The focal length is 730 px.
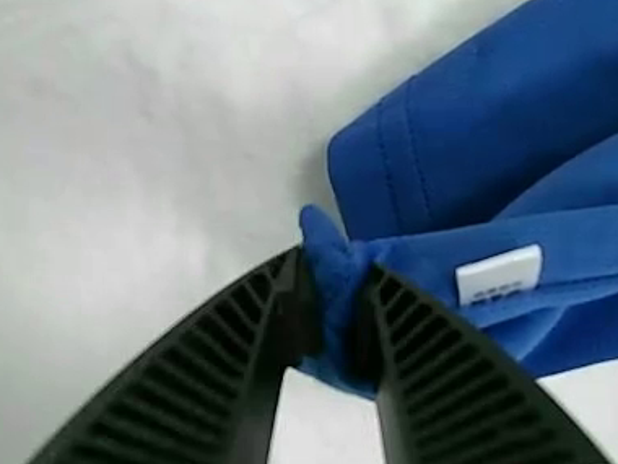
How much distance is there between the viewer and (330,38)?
169 millimetres

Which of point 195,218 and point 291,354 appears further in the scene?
point 195,218

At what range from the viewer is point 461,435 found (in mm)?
88

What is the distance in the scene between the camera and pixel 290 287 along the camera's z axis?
0.402 ft

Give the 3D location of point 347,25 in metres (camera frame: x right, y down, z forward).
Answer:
(0.009, -0.048, 0.168)

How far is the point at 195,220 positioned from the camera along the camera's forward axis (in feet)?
0.613

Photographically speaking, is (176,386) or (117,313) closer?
(176,386)

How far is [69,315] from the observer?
0.199 meters

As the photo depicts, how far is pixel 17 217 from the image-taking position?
0.194m

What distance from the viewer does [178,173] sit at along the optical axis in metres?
0.184

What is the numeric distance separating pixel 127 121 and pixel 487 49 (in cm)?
8.8

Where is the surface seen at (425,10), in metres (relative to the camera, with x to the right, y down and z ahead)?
(0.027, -0.051, 0.164)

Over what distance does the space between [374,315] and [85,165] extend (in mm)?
101

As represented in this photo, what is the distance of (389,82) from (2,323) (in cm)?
11.9

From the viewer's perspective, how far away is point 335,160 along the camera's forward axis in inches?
6.82

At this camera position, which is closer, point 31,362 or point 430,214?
point 430,214

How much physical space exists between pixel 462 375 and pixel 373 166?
78mm

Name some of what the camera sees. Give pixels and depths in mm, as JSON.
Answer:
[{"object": "white sewn tag", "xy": [498, 274], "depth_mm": 140}]
